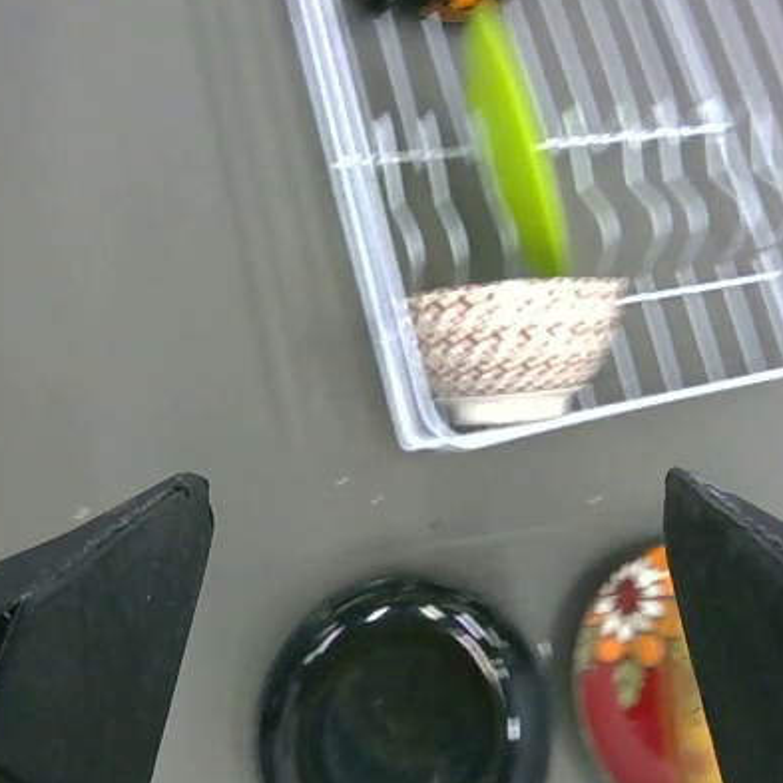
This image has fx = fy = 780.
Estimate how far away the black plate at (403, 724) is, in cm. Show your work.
Real span: about 14.4 cm
Edges: (260, 720), (546, 720)
Apparent span = 546 - 260 = 286 px
Depth = focal length * real span / apparent span = 780 * 14.4 / 286 = 39.3 cm
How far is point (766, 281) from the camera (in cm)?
53.0
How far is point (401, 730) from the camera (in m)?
0.385
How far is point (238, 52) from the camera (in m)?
0.472
